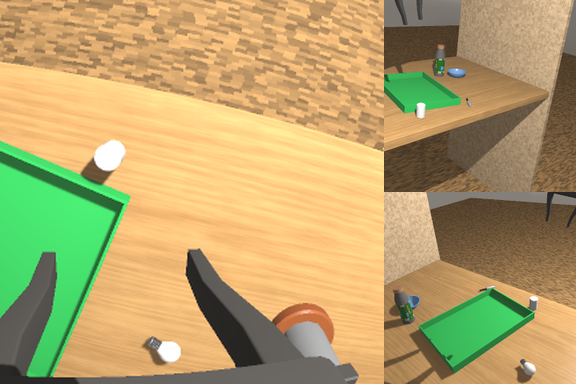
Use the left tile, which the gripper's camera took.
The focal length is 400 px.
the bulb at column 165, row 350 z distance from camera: 47.6 cm
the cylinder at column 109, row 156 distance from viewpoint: 39.6 cm
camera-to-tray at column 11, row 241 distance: 45.6 cm
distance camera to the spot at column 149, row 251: 46.7 cm
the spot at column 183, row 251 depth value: 46.8 cm
